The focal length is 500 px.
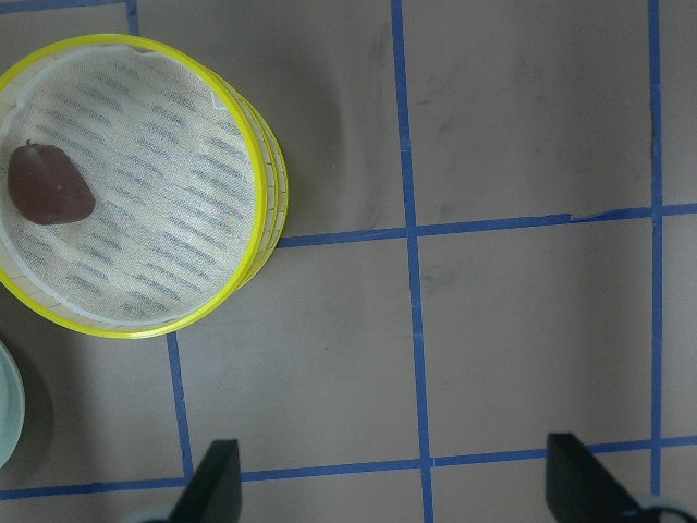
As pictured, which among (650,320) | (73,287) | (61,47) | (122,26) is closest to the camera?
(61,47)

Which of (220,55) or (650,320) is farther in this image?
(650,320)

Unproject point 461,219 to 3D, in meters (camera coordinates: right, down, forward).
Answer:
(0.102, -0.037, 0.487)

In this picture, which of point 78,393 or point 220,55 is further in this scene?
point 78,393

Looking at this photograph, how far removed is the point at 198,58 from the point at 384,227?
0.234 m

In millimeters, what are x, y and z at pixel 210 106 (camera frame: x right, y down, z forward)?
(-110, -116, 384)

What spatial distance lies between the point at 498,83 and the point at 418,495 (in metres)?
0.420

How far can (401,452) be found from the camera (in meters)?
0.518

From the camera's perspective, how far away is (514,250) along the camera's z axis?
0.491 metres

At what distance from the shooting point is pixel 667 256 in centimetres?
49.2

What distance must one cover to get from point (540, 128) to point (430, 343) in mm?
233

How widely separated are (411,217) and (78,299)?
29.7cm

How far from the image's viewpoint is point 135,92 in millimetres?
384

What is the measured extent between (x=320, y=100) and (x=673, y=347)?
0.426 meters

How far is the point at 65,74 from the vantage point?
14.81 inches

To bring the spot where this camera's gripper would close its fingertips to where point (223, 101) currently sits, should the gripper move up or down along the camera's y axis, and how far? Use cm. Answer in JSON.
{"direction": "up", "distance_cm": 16.8}

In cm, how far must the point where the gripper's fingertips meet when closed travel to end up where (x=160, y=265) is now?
30.0

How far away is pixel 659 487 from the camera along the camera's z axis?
52.3 centimetres

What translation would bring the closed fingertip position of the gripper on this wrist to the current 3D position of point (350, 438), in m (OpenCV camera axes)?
(-0.016, 0.125, 0.357)

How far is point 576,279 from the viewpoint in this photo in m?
0.495

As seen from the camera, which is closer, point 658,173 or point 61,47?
point 61,47

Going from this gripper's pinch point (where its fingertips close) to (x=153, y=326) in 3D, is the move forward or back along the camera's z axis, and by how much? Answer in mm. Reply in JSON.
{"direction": "forward", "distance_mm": 225}

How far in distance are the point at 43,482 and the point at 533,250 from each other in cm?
55.6

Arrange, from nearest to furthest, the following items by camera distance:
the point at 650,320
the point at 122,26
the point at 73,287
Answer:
1. the point at 73,287
2. the point at 122,26
3. the point at 650,320

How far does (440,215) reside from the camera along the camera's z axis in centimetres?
48.6

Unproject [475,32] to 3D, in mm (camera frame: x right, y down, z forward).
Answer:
(111, -208, 463)

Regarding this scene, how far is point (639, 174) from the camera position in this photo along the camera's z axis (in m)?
0.481
